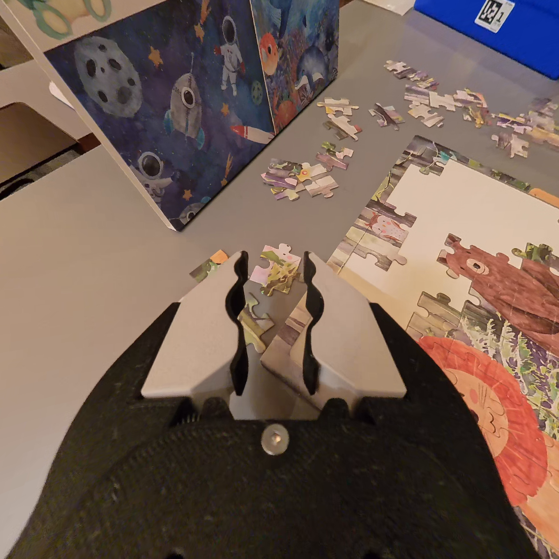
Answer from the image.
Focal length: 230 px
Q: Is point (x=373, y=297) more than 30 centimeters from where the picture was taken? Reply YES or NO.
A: NO
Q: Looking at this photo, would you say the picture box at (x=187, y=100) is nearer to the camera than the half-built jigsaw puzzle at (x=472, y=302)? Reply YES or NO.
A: YES
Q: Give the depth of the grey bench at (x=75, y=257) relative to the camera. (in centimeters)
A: The estimated depth of the grey bench at (x=75, y=257) from the camera is 17.9 centimeters.
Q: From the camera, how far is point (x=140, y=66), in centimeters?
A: Point (x=140, y=66) appears at a camera distance of 13.1 centimeters.
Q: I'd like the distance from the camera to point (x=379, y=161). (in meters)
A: The camera is separated from point (x=379, y=161) by 0.247 meters.
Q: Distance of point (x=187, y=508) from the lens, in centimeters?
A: The distance between the lens and point (x=187, y=508) is 4.1 centimeters.
